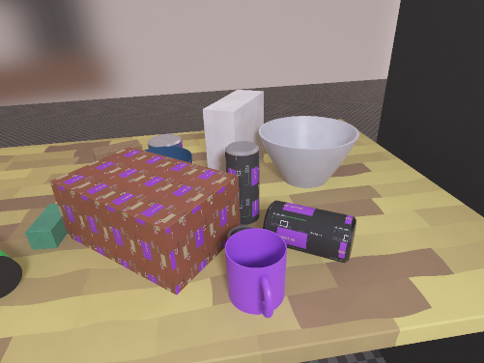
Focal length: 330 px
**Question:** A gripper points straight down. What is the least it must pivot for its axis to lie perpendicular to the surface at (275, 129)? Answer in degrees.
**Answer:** 68°.

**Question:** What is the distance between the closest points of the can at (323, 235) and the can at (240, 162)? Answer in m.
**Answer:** 0.033 m.

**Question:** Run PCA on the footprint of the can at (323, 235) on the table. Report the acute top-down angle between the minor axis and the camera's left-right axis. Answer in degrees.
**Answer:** 64°.

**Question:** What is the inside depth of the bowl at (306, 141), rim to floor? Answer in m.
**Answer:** 0.095 m.

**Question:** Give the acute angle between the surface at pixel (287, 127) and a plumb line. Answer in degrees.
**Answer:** 22°.

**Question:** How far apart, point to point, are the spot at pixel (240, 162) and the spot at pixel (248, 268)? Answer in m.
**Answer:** 0.181 m.

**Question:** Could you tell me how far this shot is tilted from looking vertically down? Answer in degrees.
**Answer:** 62°.

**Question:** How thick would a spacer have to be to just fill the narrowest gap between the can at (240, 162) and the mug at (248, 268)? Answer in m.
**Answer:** 0.103 m.

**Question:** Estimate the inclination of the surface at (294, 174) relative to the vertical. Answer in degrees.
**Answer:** 28°.

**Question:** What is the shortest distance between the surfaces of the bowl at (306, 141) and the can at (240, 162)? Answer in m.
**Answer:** 0.071 m.

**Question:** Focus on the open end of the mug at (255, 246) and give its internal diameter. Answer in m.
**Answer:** 0.071 m.

